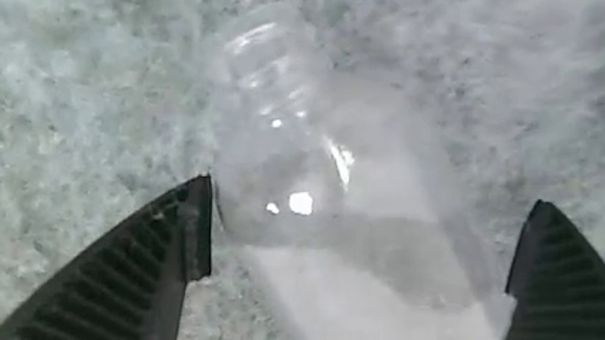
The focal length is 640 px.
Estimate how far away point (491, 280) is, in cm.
14.0
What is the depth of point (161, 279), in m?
0.105
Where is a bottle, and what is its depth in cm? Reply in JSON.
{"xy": [342, 209], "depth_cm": 13.5}
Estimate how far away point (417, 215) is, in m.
0.137
